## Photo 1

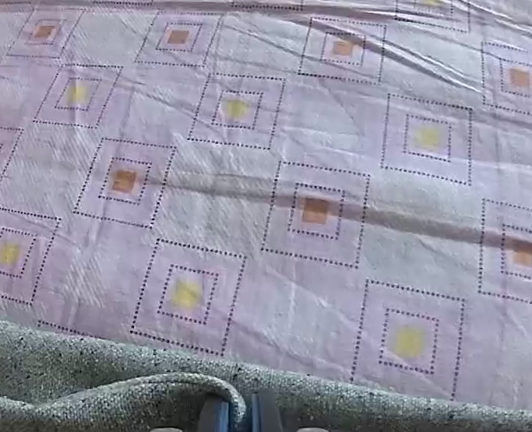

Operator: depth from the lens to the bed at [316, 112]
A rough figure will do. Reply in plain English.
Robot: Seen from the camera, the bed at [316, 112] lies at a depth of 24 cm.
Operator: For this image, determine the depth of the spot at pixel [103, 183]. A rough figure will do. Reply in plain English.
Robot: The camera depth at the spot at pixel [103, 183] is 24 cm.
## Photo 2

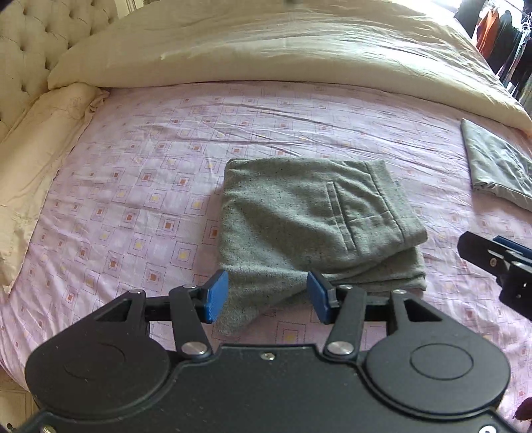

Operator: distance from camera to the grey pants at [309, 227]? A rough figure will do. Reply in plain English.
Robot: The photo places the grey pants at [309, 227] at a depth of 30 cm.
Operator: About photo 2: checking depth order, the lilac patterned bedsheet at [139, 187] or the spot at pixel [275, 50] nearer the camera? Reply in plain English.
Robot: Of the spot at pixel [275, 50] and the lilac patterned bedsheet at [139, 187], the one nearer the lens is the lilac patterned bedsheet at [139, 187].
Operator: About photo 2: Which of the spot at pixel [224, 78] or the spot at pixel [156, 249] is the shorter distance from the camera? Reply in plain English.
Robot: In the comparison between the spot at pixel [224, 78] and the spot at pixel [156, 249], the closer to the camera is the spot at pixel [156, 249].
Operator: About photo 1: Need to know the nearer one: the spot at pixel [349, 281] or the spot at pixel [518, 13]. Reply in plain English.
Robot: From the camera's viewpoint, the closer of the spot at pixel [349, 281] and the spot at pixel [518, 13] is the spot at pixel [349, 281].
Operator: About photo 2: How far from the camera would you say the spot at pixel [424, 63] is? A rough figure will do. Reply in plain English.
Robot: The z-distance from the camera to the spot at pixel [424, 63] is 52 cm.
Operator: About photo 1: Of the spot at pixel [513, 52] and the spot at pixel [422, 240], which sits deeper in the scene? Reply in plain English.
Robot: Comparing the spot at pixel [513, 52] with the spot at pixel [422, 240], the object at greater depth is the spot at pixel [513, 52].
